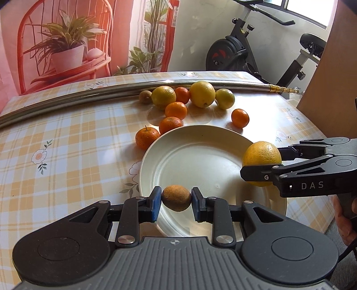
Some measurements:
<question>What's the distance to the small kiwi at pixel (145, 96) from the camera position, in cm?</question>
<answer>The camera is 31.1 centimetres from the small kiwi at pixel (145, 96).</answer>
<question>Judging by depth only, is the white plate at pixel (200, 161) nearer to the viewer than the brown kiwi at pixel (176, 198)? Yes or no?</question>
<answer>No.</answer>
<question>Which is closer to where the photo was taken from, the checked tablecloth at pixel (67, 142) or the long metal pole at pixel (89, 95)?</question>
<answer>The checked tablecloth.</answer>
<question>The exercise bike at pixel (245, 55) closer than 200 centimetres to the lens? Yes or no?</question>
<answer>Yes.</answer>
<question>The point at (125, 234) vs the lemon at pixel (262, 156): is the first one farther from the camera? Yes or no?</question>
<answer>No.</answer>
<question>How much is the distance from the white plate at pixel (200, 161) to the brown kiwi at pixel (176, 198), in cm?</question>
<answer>approx 11.1 centimetres</answer>
